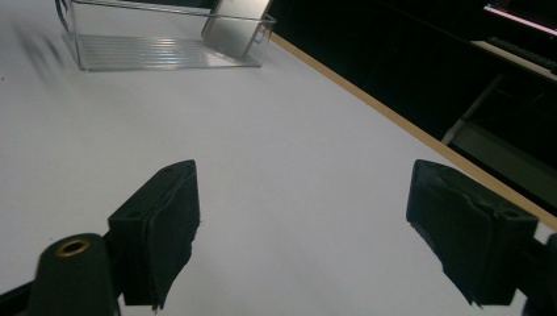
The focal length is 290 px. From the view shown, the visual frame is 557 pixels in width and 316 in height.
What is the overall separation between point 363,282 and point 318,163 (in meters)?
0.130

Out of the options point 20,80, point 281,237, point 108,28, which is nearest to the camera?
point 281,237

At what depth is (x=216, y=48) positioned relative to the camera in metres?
0.456

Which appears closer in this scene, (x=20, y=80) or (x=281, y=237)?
(x=281, y=237)

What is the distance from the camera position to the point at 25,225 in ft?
0.554

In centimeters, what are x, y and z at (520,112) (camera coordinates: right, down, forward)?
(126.1, -23.9, 146.3)

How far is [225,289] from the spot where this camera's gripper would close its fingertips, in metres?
0.105

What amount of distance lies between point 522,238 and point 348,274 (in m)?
0.164

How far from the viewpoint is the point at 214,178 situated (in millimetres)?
245

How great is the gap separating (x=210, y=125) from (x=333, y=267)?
183 millimetres

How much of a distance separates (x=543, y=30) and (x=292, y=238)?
162.6cm

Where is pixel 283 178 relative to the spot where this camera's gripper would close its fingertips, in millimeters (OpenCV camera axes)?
(-3, 10, 159)

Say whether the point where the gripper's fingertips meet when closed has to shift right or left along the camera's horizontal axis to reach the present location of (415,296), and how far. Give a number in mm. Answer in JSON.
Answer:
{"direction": "right", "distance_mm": 96}

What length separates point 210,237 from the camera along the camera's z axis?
0.658 feet

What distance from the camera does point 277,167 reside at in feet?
0.923

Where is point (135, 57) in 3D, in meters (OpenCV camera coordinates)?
(-0.179, -0.128, 0.359)

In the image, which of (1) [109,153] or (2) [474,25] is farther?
(2) [474,25]

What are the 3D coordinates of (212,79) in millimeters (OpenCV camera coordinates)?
(-86, -105, 379)

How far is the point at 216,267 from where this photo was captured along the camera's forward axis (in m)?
0.185

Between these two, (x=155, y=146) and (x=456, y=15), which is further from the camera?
(x=456, y=15)

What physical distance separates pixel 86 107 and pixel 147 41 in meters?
0.181

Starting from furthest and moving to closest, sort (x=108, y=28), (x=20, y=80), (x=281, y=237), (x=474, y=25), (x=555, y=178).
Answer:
(x=474, y=25)
(x=555, y=178)
(x=108, y=28)
(x=20, y=80)
(x=281, y=237)

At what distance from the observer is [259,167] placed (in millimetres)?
273

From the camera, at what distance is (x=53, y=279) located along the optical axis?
0.051 metres

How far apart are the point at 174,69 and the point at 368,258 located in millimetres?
319

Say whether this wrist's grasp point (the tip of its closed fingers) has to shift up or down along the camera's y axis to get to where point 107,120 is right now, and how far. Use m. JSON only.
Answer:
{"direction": "up", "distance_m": 0.043}

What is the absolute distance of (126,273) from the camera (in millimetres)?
64
